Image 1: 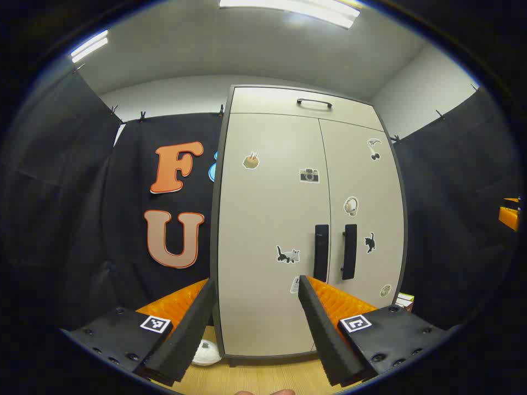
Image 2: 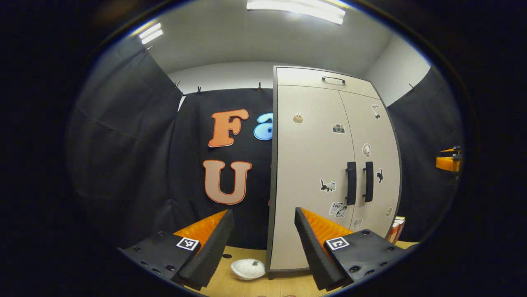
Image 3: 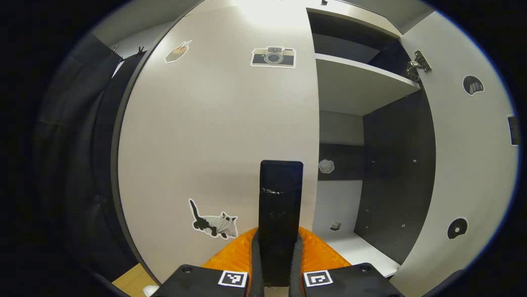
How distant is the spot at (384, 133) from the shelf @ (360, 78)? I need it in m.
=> about 0.183 meters
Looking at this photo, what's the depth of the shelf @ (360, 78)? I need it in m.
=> about 0.224 meters
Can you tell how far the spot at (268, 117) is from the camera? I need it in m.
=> about 0.154 meters
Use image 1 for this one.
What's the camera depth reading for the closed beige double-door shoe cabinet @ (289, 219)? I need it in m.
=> about 0.388 meters
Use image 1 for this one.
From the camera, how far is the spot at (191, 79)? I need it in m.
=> about 1.602 meters
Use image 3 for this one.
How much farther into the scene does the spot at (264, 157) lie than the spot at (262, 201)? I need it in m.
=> about 0.039 meters
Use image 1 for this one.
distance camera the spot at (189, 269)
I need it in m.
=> about 0.735 meters
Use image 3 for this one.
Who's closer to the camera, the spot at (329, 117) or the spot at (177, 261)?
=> the spot at (177, 261)
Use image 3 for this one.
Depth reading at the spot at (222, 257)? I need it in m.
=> about 0.083 meters
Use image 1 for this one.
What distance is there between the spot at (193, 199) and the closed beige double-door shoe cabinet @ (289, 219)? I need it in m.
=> about 0.570 meters
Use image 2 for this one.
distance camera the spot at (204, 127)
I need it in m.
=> about 0.884 meters
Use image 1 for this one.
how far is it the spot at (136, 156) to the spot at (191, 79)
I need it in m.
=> about 1.637 meters
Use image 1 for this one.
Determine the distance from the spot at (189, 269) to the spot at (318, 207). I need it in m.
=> about 0.702 meters
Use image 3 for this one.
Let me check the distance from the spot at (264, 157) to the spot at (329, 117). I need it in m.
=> about 0.333 meters
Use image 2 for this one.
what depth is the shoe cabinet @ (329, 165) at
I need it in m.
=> about 0.364 meters
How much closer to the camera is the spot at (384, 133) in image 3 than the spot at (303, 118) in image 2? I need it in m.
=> 0.102 meters
